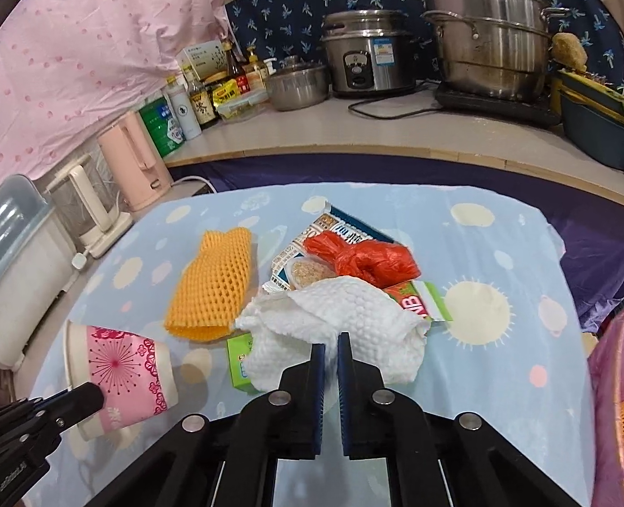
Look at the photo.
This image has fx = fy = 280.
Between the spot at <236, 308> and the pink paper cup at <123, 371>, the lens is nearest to the pink paper cup at <123, 371>.
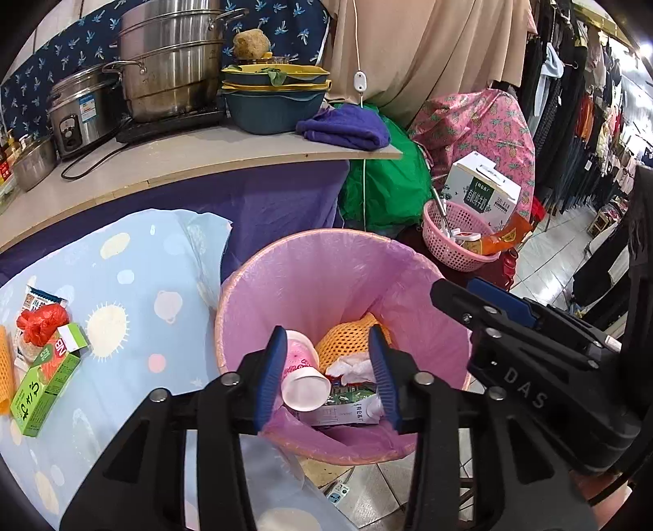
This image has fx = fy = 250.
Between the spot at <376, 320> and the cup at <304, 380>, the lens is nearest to the cup at <304, 380>.
